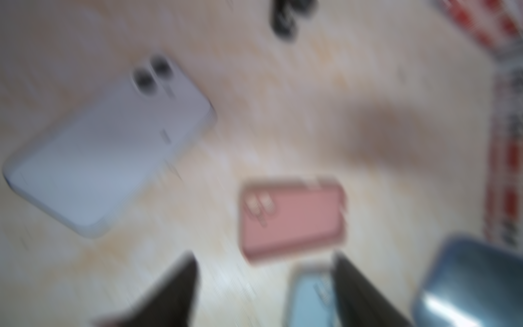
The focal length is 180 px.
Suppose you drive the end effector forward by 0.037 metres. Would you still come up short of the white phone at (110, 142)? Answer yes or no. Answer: yes
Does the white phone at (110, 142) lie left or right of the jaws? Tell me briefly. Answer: Left, I think.
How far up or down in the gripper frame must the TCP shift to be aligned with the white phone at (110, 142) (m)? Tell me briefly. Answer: I'd say 0.033 metres up.
